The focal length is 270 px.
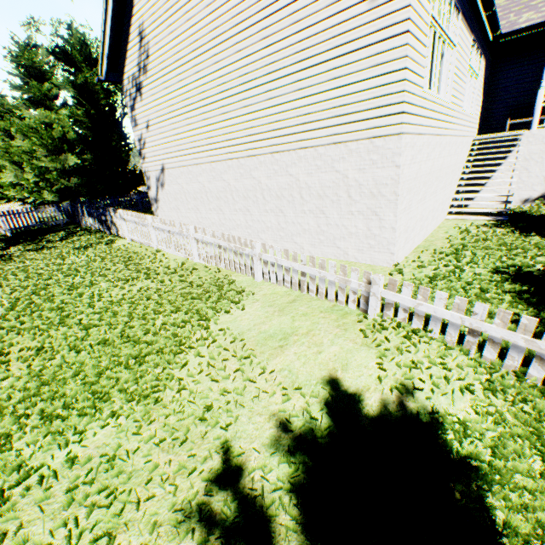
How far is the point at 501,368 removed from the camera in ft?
10.4

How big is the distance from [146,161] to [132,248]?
3.64 m

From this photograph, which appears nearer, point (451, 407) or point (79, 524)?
point (79, 524)

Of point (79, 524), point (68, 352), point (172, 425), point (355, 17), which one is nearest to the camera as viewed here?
point (79, 524)

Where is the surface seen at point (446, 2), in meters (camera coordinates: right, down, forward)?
(4.08, -6.31, 6.38)

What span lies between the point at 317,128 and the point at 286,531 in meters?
6.51

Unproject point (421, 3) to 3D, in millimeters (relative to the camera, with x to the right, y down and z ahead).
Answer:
(2588, -4652, 4719)

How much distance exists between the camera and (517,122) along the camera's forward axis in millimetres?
12172

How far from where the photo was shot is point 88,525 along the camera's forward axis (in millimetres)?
2098

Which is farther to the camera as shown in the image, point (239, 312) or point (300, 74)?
point (300, 74)

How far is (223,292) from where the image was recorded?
540 centimetres

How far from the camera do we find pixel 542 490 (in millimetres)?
2242

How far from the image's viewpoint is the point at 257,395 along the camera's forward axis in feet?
10.3

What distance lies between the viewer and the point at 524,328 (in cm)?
289

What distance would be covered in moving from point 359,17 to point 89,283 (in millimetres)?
7898

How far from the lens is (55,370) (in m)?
3.68

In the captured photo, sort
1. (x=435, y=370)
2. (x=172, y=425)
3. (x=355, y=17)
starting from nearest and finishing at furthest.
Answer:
(x=172, y=425) < (x=435, y=370) < (x=355, y=17)

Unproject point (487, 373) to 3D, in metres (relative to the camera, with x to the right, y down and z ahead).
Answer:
(2.43, 1.14, 3.08)

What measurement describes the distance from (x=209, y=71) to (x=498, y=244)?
866 cm

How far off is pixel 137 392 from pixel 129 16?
37.5 feet

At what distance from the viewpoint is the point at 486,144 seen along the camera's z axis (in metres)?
11.7

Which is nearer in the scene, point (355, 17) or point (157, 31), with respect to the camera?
point (355, 17)

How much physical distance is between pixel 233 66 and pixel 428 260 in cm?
665
